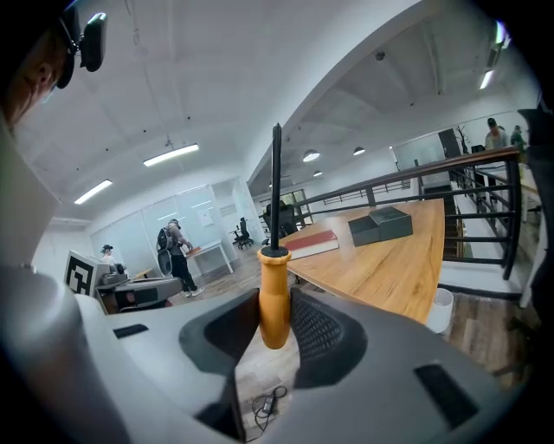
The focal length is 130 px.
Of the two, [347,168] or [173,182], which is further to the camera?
[347,168]

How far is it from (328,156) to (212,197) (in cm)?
576.0

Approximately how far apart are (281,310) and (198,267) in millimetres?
4076

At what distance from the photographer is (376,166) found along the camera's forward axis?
4.41m

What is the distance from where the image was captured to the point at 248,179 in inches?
149.15

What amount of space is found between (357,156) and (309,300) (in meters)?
6.91

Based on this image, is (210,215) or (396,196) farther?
(396,196)

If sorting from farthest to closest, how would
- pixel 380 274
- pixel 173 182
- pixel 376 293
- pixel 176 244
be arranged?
1. pixel 173 182
2. pixel 176 244
3. pixel 380 274
4. pixel 376 293

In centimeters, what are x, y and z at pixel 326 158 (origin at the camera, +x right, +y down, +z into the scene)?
(256.0, -345.1, 600.2)

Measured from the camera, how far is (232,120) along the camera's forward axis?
8.590ft

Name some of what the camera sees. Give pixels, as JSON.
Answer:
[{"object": "white bin", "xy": [441, 310]}]

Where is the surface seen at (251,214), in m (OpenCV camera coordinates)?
(-0.786, -0.353, 4.040)

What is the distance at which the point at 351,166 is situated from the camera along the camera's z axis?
17.863 feet

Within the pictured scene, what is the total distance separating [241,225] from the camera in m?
5.03

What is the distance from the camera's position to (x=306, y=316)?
0.07 meters

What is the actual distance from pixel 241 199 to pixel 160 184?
2502 mm

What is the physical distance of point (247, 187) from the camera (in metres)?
3.89

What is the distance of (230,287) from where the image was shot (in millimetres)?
2154
